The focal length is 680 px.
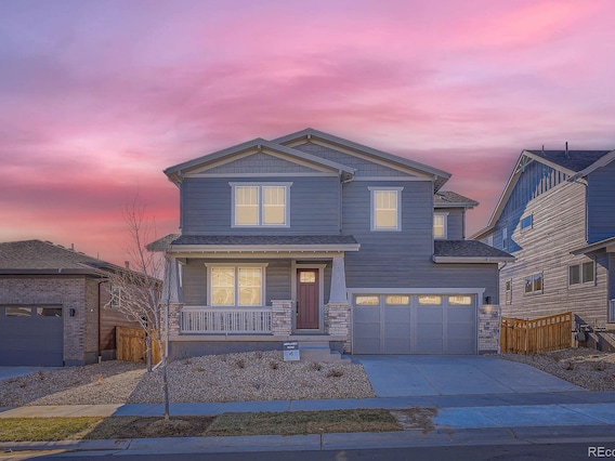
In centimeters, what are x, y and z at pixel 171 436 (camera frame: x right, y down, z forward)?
(-251, 381, 1268)

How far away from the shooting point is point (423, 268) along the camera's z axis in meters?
24.9

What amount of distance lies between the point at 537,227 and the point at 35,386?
23689 mm

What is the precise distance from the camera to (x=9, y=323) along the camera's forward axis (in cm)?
2568

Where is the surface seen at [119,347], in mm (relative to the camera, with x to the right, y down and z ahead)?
(-7651, 4785, 27940)

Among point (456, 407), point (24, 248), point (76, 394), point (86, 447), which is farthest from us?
point (24, 248)

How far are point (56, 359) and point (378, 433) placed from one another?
55.2 ft

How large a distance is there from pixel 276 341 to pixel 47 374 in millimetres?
7519

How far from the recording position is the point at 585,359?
2316 cm

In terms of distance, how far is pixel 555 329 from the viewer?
27562 millimetres

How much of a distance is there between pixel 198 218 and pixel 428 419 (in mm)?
13187

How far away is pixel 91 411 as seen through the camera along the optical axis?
15.4 meters

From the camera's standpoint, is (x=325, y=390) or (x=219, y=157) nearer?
(x=325, y=390)

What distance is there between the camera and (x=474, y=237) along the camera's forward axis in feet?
141

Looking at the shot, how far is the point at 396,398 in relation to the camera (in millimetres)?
16034

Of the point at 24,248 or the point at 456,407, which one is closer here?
the point at 456,407

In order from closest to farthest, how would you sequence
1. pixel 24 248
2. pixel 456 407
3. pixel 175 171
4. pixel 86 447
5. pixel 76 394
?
pixel 86 447 < pixel 456 407 < pixel 76 394 < pixel 175 171 < pixel 24 248

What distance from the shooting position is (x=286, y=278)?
960 inches

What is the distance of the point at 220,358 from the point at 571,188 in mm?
16936

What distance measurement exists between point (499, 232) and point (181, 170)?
2207 cm

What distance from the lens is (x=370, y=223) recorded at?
25.1m

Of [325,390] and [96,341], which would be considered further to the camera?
[96,341]

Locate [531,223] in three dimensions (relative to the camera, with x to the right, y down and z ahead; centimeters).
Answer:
(1116, -35, 3412)
